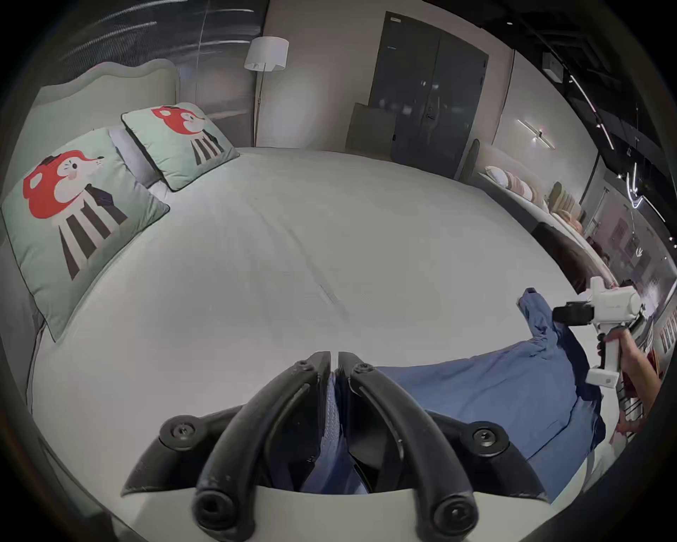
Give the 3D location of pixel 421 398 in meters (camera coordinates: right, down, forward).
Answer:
(0.085, 0.131, 0.167)

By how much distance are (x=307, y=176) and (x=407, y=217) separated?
346 mm

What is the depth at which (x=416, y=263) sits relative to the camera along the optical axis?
347mm

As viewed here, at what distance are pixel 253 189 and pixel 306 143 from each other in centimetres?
209.5

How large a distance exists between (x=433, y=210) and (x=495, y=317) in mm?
384

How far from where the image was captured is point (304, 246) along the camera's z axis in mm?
337

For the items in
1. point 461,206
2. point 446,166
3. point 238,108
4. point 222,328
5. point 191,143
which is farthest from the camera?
point 446,166

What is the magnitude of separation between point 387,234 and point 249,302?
29.4cm

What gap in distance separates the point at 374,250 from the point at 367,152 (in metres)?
1.480

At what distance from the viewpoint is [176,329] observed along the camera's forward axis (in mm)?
189

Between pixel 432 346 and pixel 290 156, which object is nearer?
pixel 432 346

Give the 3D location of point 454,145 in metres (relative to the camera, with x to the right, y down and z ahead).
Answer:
(1.597, -1.732, 2.116)

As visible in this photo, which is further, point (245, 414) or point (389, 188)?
point (389, 188)

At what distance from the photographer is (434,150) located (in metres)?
2.217

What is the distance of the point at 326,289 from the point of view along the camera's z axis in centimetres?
27.4

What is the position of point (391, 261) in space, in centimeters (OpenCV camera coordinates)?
(9.2, -1.5, 34.0)

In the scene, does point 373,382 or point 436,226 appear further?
point 436,226

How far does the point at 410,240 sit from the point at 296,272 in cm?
24.7

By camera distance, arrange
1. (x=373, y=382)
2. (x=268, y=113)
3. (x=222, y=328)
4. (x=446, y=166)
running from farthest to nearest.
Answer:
(x=446, y=166) > (x=268, y=113) > (x=222, y=328) > (x=373, y=382)

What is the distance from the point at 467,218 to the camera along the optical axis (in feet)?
1.888

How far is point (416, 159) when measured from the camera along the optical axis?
7.626ft

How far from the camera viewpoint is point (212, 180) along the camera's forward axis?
0.521 metres

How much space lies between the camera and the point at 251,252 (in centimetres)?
30.8
